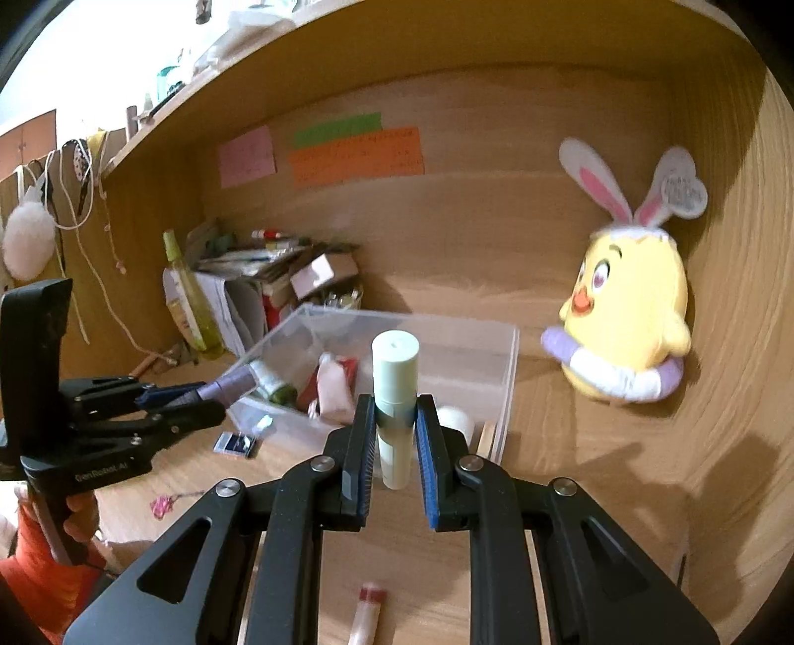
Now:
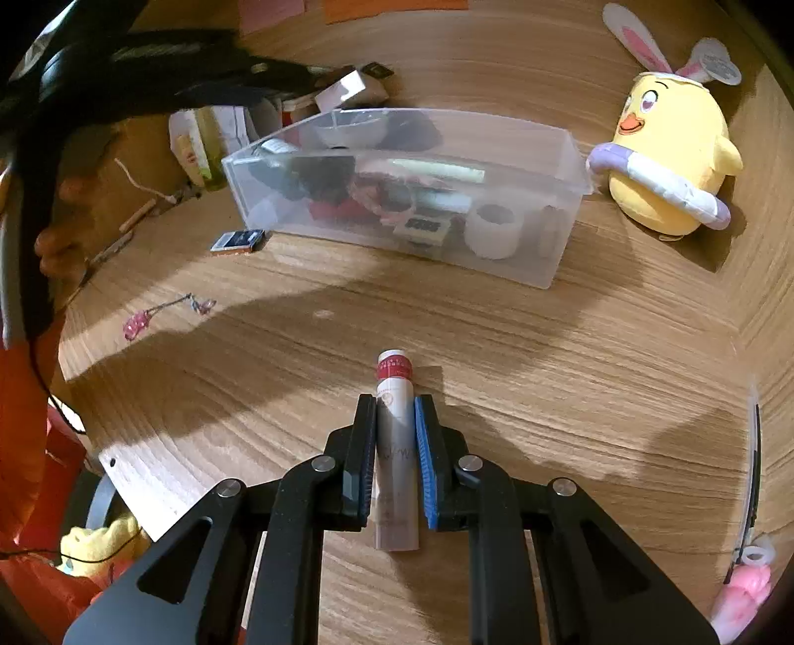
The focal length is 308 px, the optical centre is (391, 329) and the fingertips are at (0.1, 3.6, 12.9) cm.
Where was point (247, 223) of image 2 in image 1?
[240, 430]
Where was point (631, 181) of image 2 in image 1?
[576, 374]
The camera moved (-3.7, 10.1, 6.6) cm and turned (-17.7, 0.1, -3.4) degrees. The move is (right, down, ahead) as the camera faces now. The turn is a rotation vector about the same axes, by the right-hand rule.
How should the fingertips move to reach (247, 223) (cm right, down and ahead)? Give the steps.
Same point in image 1: (240, 430)
Lens distortion: too large to triangulate
Estimated depth ≈ 24.5 cm
Right of the camera ≈ -13.1 cm
Down from the camera ≈ -9.6 cm
From the fingertips = (right, down, depth) - fingertips = (-13.1, -9.6, 24.5) - (0.1, 3.6, 12.9) = (-13.2, -13.2, 11.6) cm
Between the fingers? no
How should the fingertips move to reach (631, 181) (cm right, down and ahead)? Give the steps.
Same point in image 1: (576, 374)
Lens distortion: too large to triangulate
Estimated depth ≈ 18.0 cm
Right of the camera ≈ 20.6 cm
Down from the camera ≈ -12.8 cm
From the fingertips = (right, down, depth) - fingertips = (20.6, -12.8, 18.0) - (0.1, 3.6, 12.9) = (20.5, -16.4, 5.1) cm
Between the fingers? no
